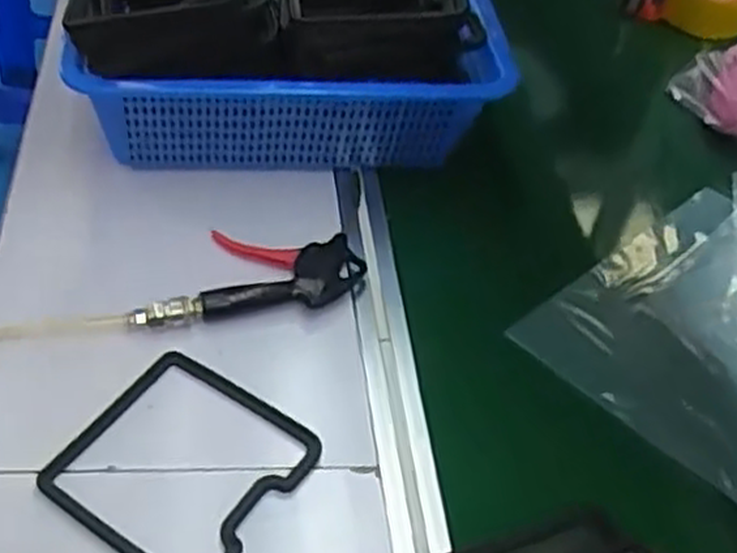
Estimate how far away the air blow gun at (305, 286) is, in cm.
73.9
